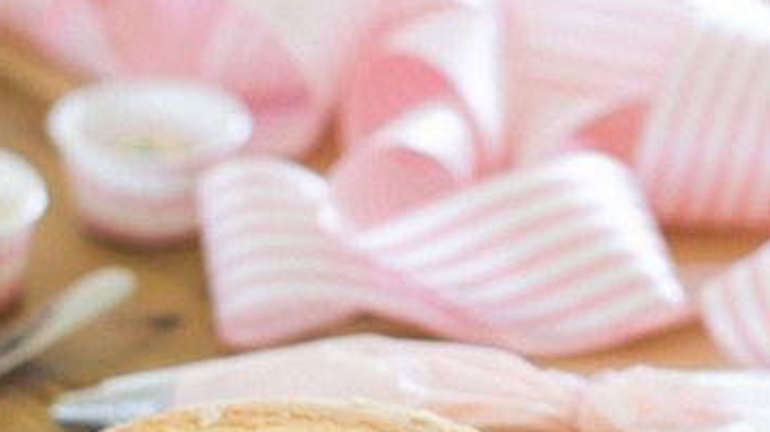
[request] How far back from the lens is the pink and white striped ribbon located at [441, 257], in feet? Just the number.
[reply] 4.7
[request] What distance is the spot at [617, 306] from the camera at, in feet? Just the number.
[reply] 4.7
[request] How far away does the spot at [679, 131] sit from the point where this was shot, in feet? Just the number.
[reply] 5.0
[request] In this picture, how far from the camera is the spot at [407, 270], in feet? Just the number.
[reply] 4.7
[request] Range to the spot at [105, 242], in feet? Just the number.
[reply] 4.9
